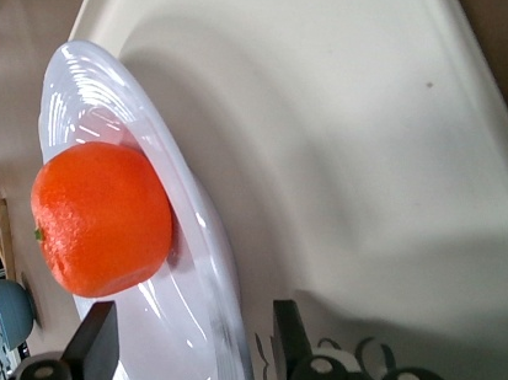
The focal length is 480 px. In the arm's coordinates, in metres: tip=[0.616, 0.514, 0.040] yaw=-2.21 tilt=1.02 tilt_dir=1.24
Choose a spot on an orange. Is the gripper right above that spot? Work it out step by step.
Orange: pixel (100, 218)
Going straight down, the gripper lands at: (271, 286)
Gap right in the image: about -0.064 m
Gap up in the image: about 0.014 m
Image right, in the arm's axes = (cos(yaw), sin(yaw)) = (cos(-2.21), sin(-2.21)) = (-0.597, -0.803)
Image up, in the arm's axes = (-sin(yaw), cos(yaw)) = (0.803, -0.597)
Move = gap right * image right + gap up * image up = -0.064 * (-0.597, -0.803) + 0.014 * (0.803, -0.597) = (0.049, 0.043) m
Target = tip + move = (0.616, 0.514) + (0.049, 0.043) = (0.665, 0.557) m
Length of the move = sqrt(0.049^2 + 0.043^2) = 0.065 m
Lined up (within 0.02 m)? 0.065 >= 0.02, so no
